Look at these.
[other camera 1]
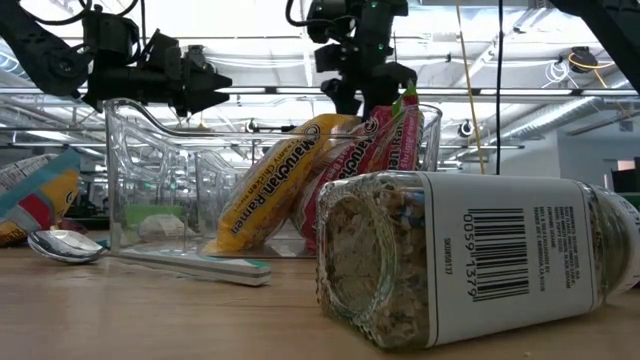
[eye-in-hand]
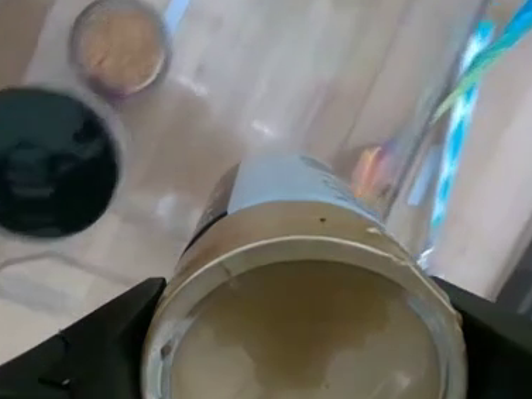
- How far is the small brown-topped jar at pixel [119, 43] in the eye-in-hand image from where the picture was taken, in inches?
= 6.8
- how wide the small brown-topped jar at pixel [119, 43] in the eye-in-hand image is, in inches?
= 1.5
